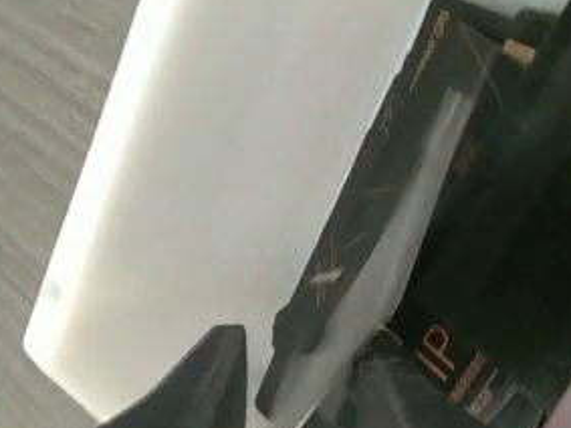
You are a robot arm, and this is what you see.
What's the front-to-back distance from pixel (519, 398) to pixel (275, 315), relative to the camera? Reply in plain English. From the camera, pixel (275, 315) is more distant than pixel (519, 398) by 50 mm.
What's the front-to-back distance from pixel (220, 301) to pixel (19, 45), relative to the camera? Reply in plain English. From the camera, pixel (19, 45) is more distant than pixel (220, 301) by 115 mm.
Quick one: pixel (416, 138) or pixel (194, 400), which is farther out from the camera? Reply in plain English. Between pixel (194, 400) and pixel (416, 138), the one lying at greater depth is pixel (416, 138).
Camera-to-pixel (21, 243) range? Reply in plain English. From the lens, pixel (21, 243) is about 335 mm away.
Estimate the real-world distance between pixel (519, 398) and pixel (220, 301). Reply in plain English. Pixel (220, 301) lies at a distance from pixel (519, 398) of about 78 mm.
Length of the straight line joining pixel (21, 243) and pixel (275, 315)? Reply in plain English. The actual distance between pixel (21, 243) and pixel (275, 315) is close to 141 mm.
